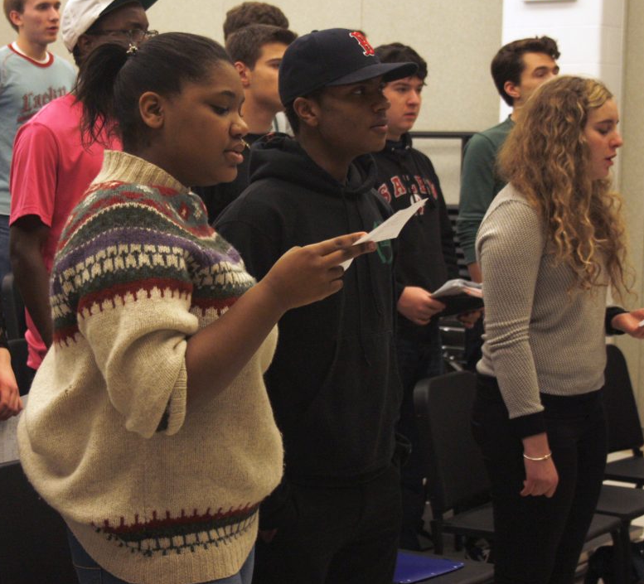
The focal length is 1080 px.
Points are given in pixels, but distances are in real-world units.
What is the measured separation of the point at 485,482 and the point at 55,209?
1.62 m

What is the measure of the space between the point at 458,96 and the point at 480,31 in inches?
15.9

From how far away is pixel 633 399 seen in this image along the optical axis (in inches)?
165

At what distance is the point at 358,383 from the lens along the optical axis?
85.2 inches

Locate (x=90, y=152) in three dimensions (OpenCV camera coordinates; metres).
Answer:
(-0.59, -0.35, 2.75)

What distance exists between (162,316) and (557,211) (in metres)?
1.44

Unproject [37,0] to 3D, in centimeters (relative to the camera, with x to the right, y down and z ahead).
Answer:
(-144, -148, 546)

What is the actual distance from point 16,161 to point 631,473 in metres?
2.44

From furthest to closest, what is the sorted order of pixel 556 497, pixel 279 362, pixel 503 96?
pixel 503 96 → pixel 556 497 → pixel 279 362

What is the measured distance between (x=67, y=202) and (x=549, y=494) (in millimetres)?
1404

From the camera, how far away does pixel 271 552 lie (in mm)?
2099

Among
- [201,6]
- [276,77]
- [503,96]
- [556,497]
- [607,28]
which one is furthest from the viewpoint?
[201,6]

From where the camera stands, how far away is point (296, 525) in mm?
2078

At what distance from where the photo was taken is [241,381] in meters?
1.57

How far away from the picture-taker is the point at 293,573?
82.3 inches

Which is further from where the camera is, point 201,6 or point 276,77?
point 201,6

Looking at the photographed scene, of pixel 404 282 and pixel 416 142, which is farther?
pixel 416 142

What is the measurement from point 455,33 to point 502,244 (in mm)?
4176

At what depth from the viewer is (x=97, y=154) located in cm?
277

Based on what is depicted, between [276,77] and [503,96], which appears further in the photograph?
[503,96]

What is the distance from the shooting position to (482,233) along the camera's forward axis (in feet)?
8.79

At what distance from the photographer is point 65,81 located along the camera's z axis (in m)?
5.38

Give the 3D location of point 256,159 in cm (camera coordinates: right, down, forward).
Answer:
(-14, -28, 230)
